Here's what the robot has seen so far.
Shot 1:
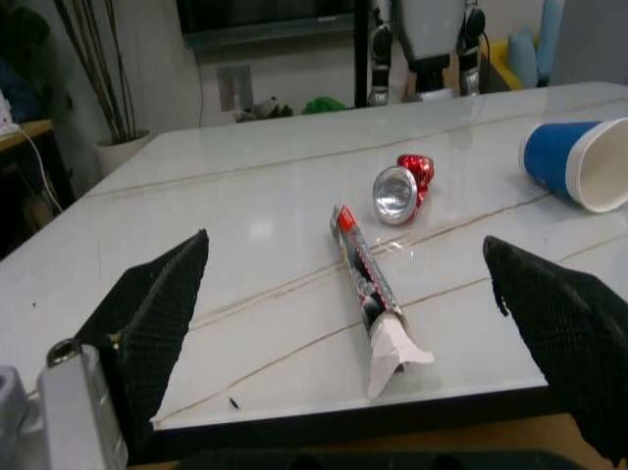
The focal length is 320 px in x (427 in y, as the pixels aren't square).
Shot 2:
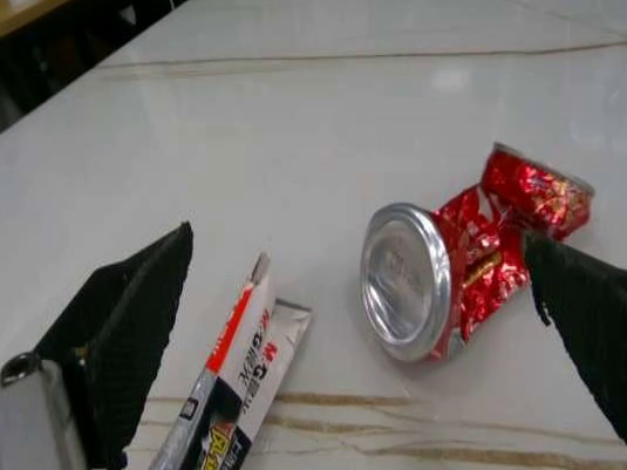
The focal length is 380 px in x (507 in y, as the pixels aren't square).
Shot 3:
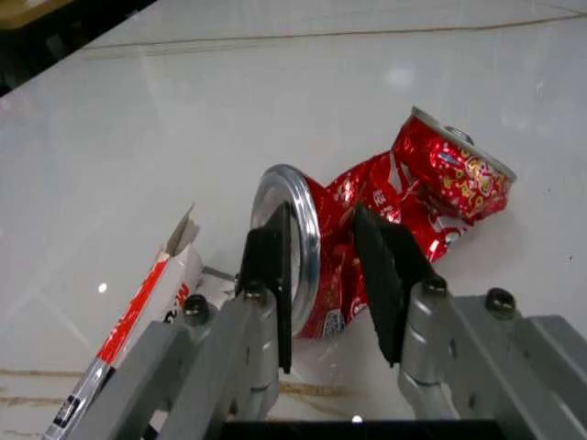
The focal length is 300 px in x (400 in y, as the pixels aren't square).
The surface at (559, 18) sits 26.3 centimetres from the camera.
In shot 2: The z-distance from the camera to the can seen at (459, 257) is 16.5 centimetres.
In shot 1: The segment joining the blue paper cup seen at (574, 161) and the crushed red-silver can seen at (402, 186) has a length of 20.3 centimetres.
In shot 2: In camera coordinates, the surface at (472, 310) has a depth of 18.6 centimetres.
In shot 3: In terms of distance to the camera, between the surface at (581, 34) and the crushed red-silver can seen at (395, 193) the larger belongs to the surface at (581, 34).
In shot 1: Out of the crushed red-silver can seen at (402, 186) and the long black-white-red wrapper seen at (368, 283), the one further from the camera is the crushed red-silver can.
